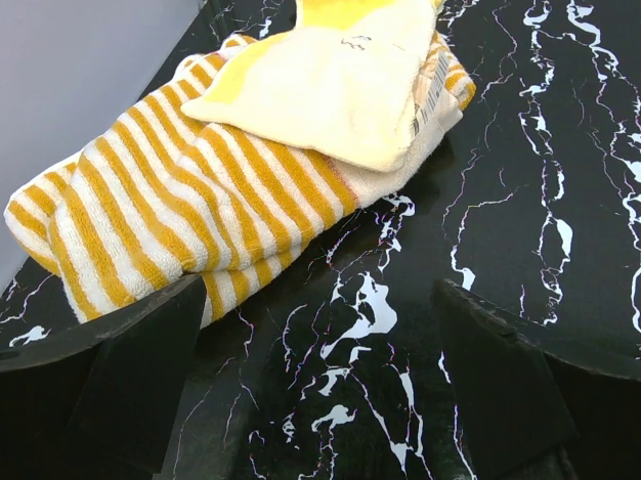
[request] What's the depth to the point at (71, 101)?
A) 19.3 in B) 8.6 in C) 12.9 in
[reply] C
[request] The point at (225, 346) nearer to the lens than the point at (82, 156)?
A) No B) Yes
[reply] B
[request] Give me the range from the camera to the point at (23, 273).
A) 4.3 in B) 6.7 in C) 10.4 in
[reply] C
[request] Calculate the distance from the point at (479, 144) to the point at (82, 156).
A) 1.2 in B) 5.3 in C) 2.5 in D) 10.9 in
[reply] D
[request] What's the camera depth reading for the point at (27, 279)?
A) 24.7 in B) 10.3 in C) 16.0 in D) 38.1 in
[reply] B
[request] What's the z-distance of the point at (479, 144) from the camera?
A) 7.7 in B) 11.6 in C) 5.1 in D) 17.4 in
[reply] B
